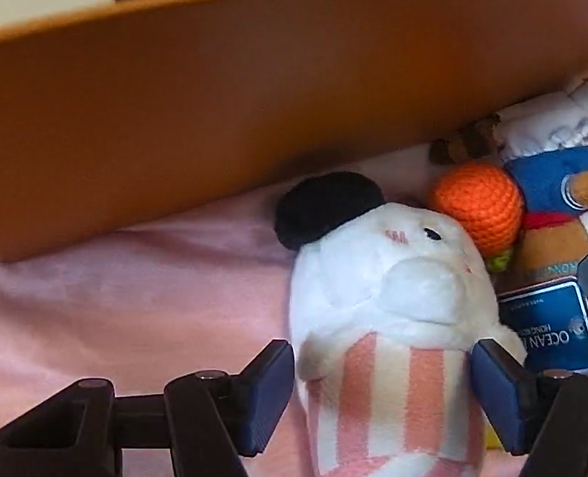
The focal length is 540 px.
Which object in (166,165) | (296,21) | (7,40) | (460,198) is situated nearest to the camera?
(7,40)

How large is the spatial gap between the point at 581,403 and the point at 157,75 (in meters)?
0.100

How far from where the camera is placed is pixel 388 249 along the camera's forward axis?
0.503 ft

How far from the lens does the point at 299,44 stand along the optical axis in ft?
0.357

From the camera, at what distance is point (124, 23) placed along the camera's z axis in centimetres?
8.0

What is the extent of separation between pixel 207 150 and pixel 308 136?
0.036 m

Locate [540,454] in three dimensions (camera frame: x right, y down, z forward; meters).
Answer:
(0.035, 0.033, 0.068)

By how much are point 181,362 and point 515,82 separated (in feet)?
0.523

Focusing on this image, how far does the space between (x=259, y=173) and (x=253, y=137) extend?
32 millimetres

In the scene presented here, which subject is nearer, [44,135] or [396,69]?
[44,135]

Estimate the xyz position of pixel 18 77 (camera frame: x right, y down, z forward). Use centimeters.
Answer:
(-4.9, -2.7, 8.1)

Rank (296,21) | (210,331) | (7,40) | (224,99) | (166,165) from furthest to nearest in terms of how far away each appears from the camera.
(210,331) → (166,165) → (224,99) → (296,21) → (7,40)

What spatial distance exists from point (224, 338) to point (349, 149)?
82mm

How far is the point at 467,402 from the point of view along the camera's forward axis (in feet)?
0.433

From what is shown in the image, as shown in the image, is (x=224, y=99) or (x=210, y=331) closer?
(x=224, y=99)

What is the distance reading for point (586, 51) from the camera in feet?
0.581

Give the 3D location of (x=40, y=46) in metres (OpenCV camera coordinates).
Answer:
(-0.042, -0.030, 0.076)

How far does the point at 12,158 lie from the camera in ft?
0.344

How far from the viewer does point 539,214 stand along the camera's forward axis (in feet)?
0.659

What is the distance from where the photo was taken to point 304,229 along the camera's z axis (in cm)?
18.1

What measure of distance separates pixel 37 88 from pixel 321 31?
59mm

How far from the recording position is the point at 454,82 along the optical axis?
164 millimetres
